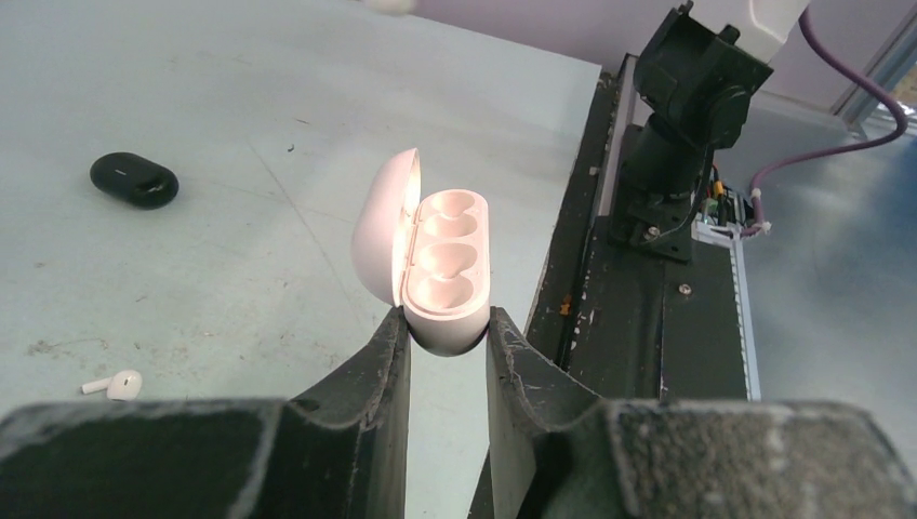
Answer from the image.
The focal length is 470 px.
<question>What is the length of the black oval case at (138,181) at its widest or tallest, whichever is longer (mm)? Reply in plain English.</question>
<answer>The real-world length of the black oval case at (138,181) comes to approximately 64mm.</answer>
<question>need distance the black oval case at (138,181) to the stray white earbud at (122,384)
Give it in mm. Reply in plain English.</question>
<answer>The distance from the black oval case at (138,181) to the stray white earbud at (122,384) is 167mm.</answer>
<question>How far does the stray white earbud at (122,384) lie from the point of view of this shot (mm)? Reply in plain English.</question>
<answer>The depth of the stray white earbud at (122,384) is 252mm.</answer>
